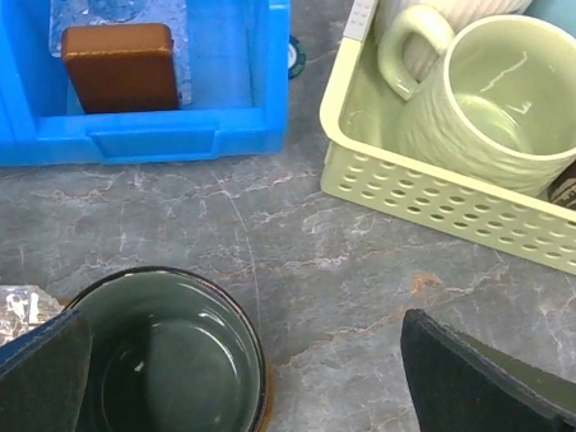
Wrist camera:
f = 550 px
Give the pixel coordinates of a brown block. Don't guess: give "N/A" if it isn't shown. column 120, row 65
